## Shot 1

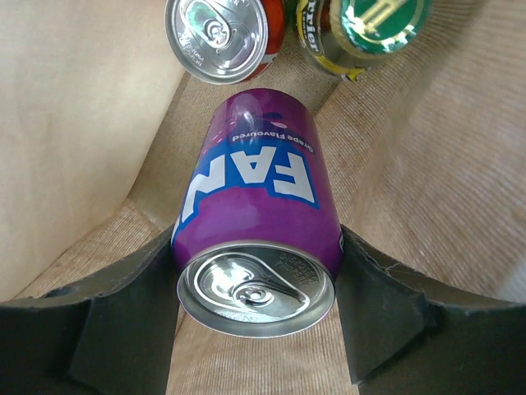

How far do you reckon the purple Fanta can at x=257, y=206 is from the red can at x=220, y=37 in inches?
4.2 inches
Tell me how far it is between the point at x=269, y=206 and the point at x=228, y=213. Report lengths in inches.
0.5 inches
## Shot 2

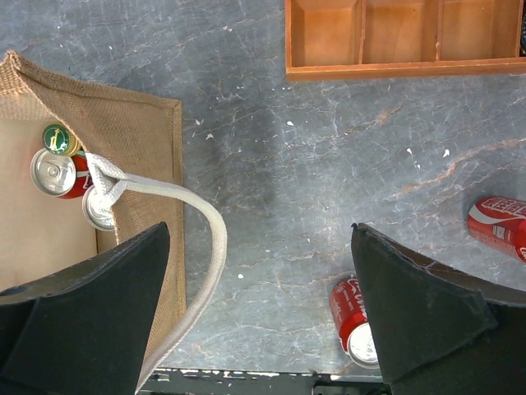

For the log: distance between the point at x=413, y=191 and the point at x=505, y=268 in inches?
6.4 inches
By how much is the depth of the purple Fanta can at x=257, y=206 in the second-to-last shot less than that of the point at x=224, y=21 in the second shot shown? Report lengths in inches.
12.5 inches
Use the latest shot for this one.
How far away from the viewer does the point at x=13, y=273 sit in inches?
14.5 inches
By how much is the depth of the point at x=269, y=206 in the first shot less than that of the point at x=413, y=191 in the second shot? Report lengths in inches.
12.7 inches
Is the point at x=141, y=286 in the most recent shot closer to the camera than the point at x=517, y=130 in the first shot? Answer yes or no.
no
